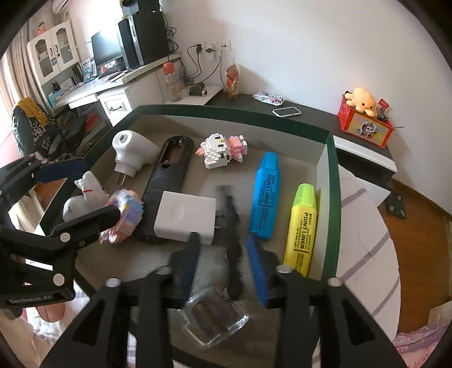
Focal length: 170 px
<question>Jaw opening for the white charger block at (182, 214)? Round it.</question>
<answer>About 5cm.</answer>
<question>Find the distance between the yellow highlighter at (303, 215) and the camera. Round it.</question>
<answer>About 14cm.</answer>
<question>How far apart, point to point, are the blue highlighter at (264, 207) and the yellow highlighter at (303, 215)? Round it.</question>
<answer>About 4cm.</answer>
